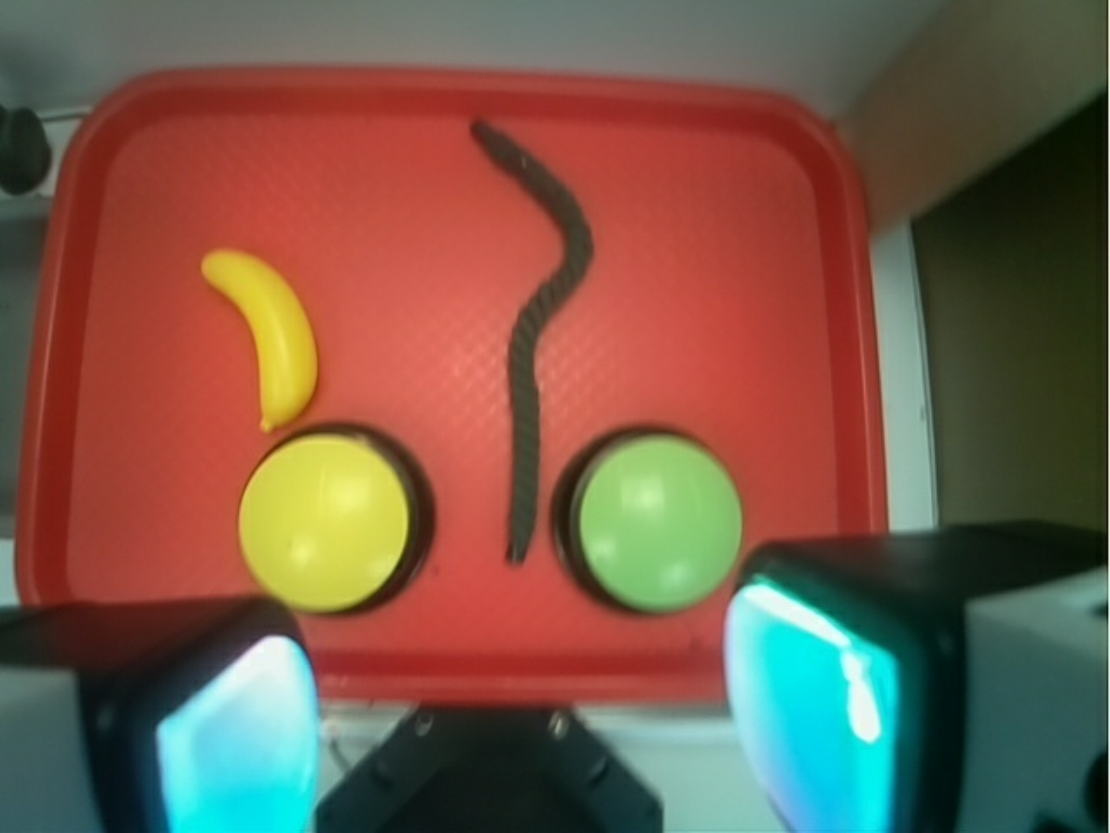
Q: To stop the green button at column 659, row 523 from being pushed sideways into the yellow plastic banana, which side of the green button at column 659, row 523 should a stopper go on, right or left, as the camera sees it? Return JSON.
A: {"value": "left"}
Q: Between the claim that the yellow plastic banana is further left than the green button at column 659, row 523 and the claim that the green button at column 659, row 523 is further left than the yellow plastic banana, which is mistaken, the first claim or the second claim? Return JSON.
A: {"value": "the second claim"}
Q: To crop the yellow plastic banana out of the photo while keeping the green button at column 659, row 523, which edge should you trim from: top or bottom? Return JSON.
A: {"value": "top"}
